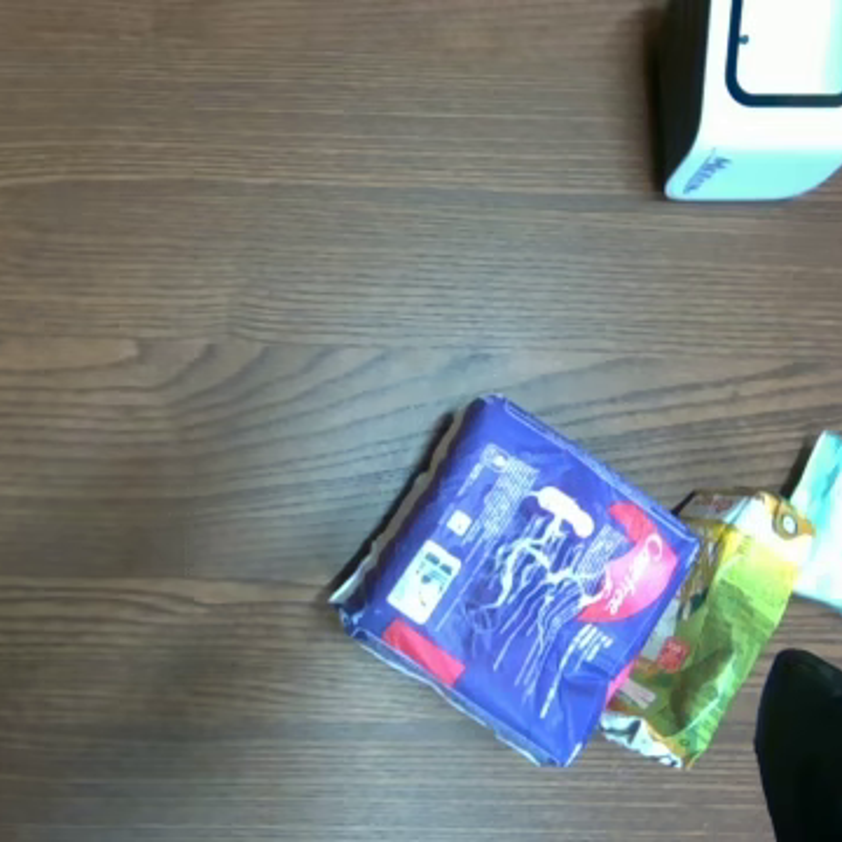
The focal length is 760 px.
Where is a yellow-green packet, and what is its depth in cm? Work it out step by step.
Pixel: (663, 714)
Edge pixels: (650, 757), (761, 491)
Apparent span = sqrt((761 - 650)**2 + (757 - 491)**2) = 288 px
Physical span ~ 13.4 cm
Distance = focal length * physical span / apparent span = 760 * 13.4 / 288 = 35.4 cm
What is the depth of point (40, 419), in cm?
39.4
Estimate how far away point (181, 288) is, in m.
0.406
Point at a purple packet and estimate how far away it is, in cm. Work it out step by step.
Pixel: (508, 592)
Edge pixels: (443, 693), (597, 464)
Apparent span = sqrt((597 - 443)**2 + (693 - 464)**2) = 276 px
Physical span ~ 12.4 cm
Distance = focal length * physical span / apparent span = 760 * 12.4 / 276 = 34.1 cm
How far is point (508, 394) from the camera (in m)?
0.411
